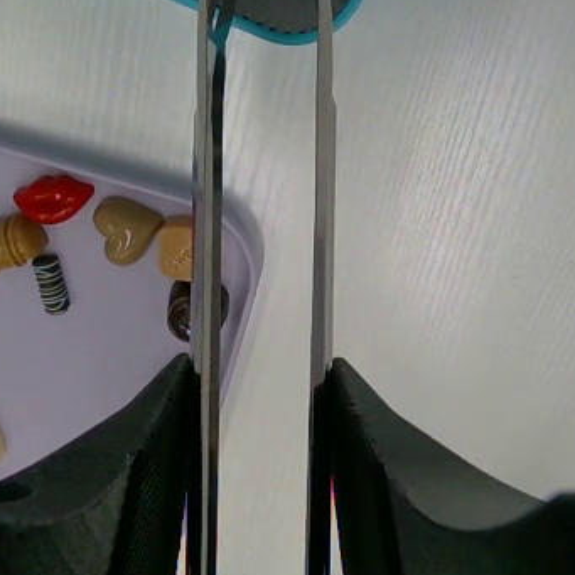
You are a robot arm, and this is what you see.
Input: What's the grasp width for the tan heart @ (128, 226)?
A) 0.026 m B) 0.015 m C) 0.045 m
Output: A) 0.026 m
